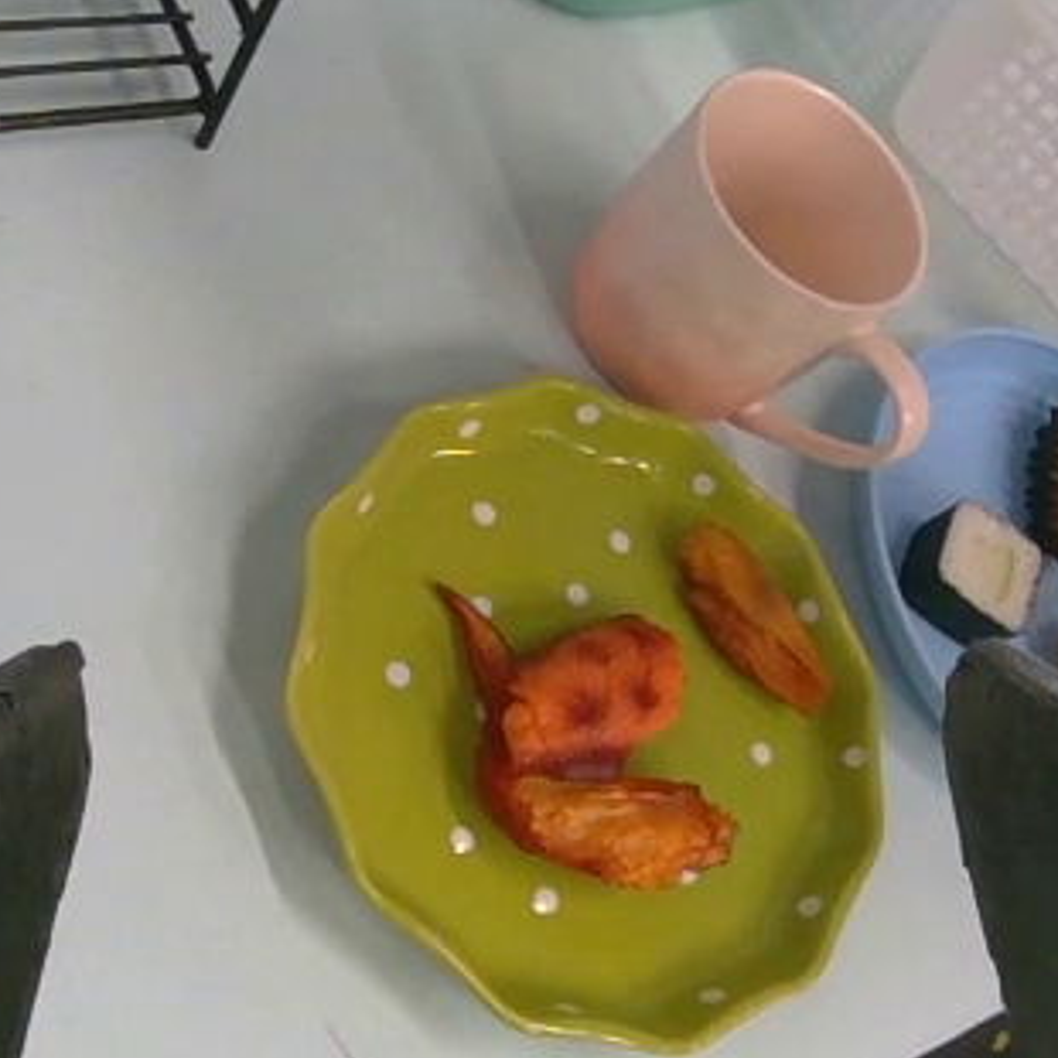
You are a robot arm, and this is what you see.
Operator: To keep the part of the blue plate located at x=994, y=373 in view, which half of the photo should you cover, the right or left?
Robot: left
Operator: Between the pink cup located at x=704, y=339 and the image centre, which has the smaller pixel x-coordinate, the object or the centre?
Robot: the centre
